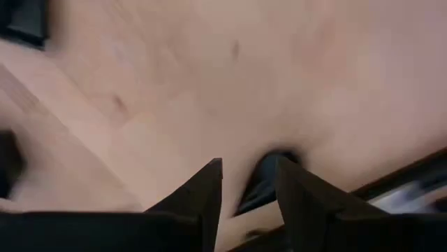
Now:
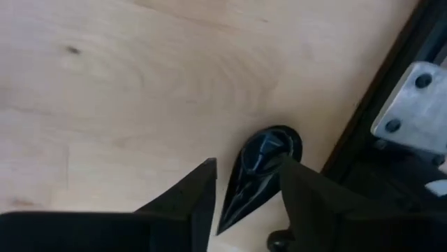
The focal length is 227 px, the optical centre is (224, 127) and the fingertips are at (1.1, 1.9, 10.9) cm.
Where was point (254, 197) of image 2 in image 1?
[261, 197]
